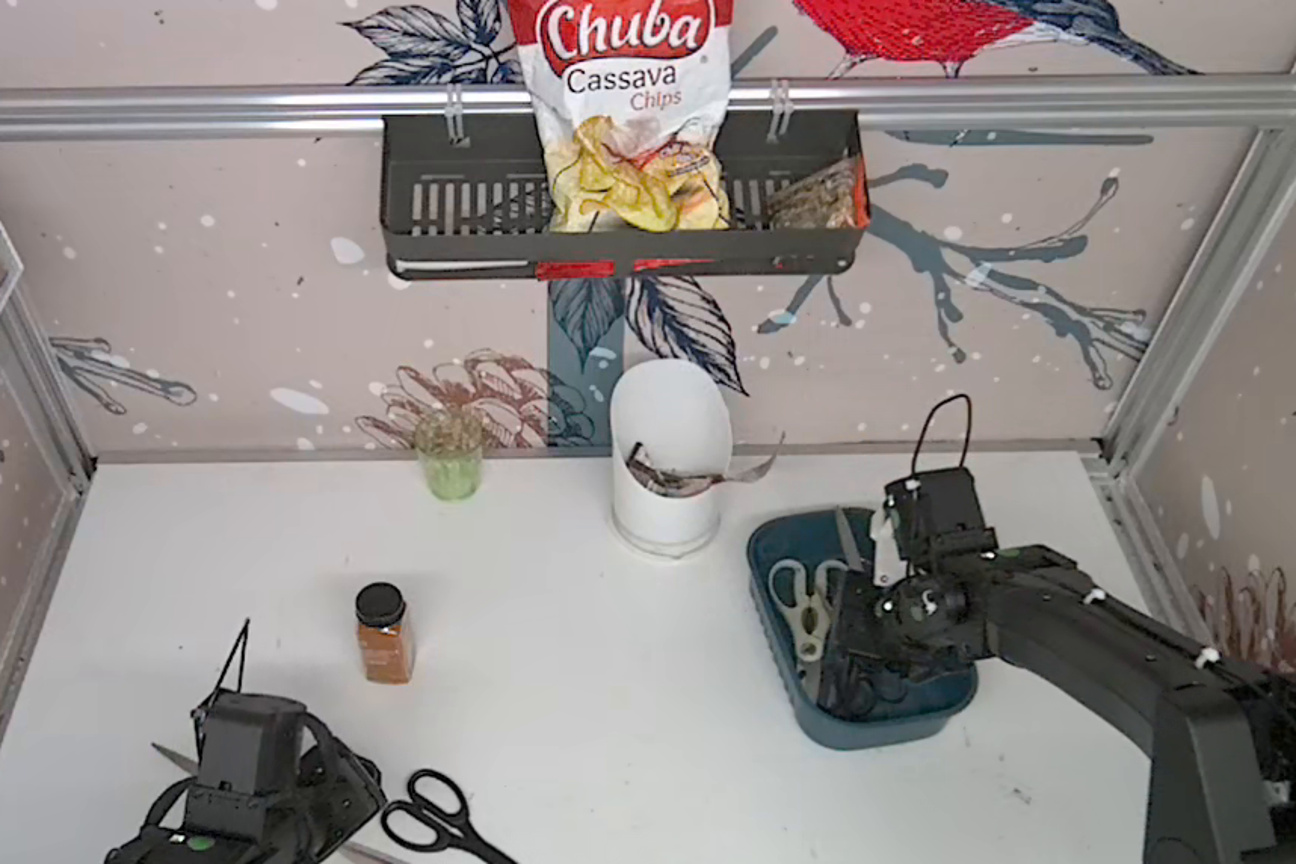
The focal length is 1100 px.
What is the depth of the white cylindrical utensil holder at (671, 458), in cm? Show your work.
Edges: (671, 357), (671, 559)
Real span ≈ 20.6 cm
Span in the image = 559 − 357 = 202 px
Distance = focal length × real span / span in the image = 1100 × 20.6 / 202 = 112.2 cm
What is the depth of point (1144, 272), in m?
1.127
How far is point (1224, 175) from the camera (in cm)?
104.2
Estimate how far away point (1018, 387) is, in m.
1.232
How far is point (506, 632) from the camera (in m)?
1.069
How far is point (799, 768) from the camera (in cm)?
99.8
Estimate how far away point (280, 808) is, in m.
0.745
